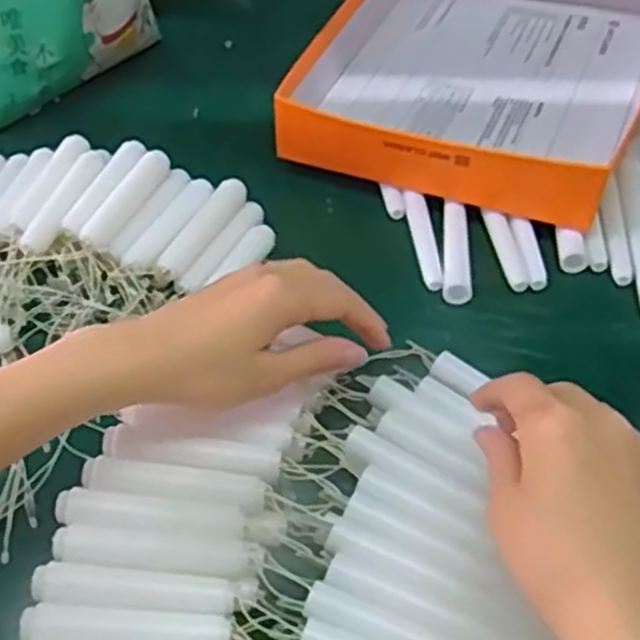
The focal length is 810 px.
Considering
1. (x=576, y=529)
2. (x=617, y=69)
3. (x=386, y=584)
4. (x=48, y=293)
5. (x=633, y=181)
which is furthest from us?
(x=617, y=69)

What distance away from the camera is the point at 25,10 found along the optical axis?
2.015ft

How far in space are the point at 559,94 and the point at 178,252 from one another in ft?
1.083

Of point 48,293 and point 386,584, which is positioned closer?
point 386,584

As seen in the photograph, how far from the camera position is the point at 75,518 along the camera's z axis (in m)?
0.373

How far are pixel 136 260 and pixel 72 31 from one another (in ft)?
0.770

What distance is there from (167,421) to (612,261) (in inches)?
12.17

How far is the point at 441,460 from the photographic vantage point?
406mm

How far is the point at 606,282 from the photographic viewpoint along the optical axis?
53.6 centimetres

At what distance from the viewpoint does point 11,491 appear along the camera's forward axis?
16.46 inches

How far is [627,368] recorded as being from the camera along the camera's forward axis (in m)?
0.487

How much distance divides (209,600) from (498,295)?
28.0cm

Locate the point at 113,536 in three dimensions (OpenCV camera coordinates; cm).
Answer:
(-9.7, 10.1, 36.9)

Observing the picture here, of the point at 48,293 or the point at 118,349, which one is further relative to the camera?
the point at 48,293

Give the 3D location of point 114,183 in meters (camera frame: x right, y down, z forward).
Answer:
(-0.137, -0.091, 0.542)

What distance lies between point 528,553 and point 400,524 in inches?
3.90

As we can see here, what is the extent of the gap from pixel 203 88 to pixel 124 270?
247mm

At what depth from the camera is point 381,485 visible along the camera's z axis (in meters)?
0.392

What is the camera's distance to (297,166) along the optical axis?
61.5 cm

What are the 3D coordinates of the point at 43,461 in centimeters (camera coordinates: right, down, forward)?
(-15.1, 7.8, 43.2)

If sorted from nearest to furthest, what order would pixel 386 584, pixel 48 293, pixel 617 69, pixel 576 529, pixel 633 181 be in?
pixel 576 529 < pixel 386 584 < pixel 48 293 < pixel 633 181 < pixel 617 69

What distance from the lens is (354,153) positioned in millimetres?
583

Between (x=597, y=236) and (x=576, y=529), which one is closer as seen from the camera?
(x=576, y=529)
